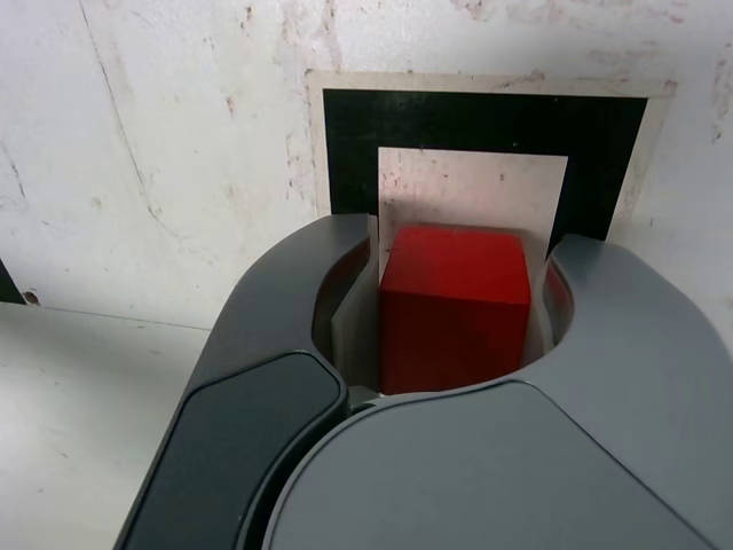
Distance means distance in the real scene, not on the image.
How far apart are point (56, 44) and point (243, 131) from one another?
0.233 ft

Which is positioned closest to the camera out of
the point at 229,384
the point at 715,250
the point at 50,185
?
the point at 229,384

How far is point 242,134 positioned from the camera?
0.159 meters

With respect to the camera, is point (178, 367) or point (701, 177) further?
point (178, 367)

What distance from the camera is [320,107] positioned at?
0.485ft

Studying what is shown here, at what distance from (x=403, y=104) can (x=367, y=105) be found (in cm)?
1.2

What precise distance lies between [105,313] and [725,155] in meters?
0.263

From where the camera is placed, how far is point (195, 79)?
5.95 inches

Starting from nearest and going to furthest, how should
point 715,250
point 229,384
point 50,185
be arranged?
point 229,384 → point 715,250 → point 50,185

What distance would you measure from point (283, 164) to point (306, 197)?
0.015 meters

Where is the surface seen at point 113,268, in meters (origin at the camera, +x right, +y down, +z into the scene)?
(-0.117, -0.003, 0.209)

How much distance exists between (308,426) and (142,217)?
0.157 m

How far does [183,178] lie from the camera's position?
0.174 meters

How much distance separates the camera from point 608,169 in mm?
139

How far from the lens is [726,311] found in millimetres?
157

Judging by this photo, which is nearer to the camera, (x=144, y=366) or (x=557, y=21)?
(x=557, y=21)

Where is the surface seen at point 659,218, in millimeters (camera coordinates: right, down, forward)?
(96, -19, 144)

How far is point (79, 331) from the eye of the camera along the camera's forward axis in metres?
0.240

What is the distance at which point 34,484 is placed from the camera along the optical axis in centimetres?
35.8

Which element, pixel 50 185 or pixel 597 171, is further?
pixel 50 185

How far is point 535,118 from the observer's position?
0.136 meters

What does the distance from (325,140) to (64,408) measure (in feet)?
0.852

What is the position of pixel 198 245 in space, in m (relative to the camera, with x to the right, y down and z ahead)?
(-0.070, -0.013, 0.191)
